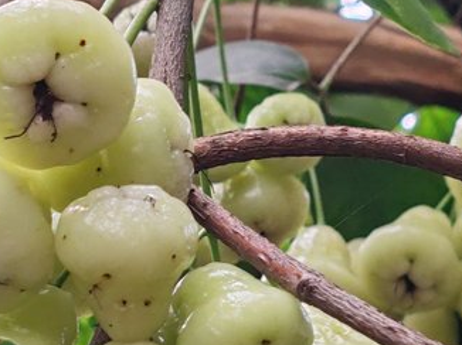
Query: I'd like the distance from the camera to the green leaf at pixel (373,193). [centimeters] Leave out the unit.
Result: 68.6
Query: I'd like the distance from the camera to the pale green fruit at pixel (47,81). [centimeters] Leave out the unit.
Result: 41.1
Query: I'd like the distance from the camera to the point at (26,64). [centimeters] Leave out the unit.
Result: 40.6
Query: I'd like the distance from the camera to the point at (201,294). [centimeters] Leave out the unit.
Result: 41.3
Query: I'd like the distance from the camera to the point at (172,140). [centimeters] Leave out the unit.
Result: 42.3
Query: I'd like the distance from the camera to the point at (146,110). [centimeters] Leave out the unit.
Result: 42.4
